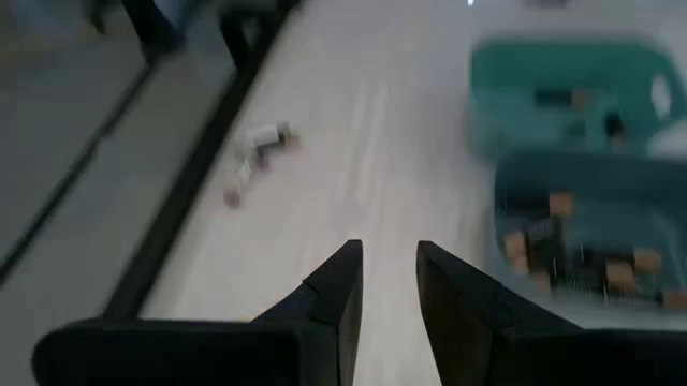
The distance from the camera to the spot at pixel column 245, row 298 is 27 cm.
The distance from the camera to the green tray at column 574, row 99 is 34 cm.
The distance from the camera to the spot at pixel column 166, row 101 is 174 cm.
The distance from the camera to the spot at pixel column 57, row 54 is 211 cm.
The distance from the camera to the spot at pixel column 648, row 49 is 29 cm.
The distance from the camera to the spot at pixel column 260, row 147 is 35 cm.
